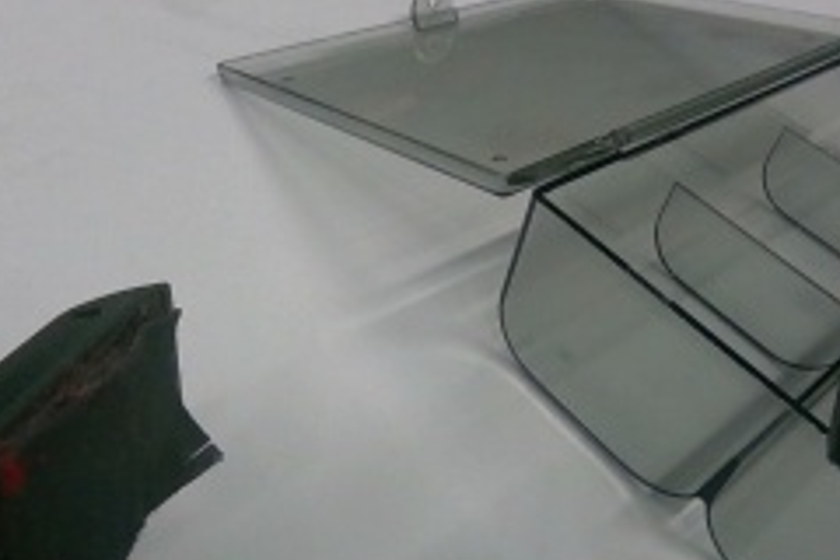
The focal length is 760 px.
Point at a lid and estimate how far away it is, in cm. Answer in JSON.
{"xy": [547, 54], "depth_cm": 27.9}
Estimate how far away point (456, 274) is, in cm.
19.8
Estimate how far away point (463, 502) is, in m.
0.153
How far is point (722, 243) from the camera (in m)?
0.225
